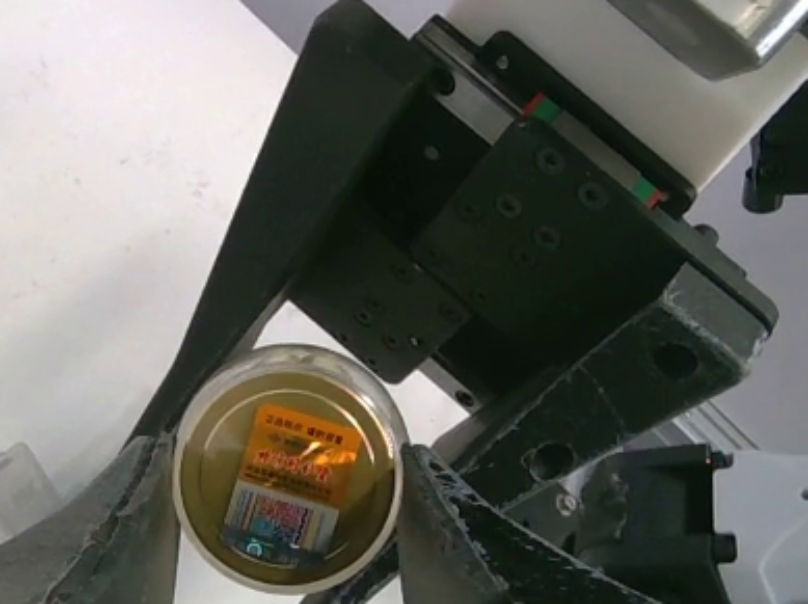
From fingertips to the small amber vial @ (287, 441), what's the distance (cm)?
The distance separating the small amber vial @ (287, 441) from the fingertips is 1.1 cm.
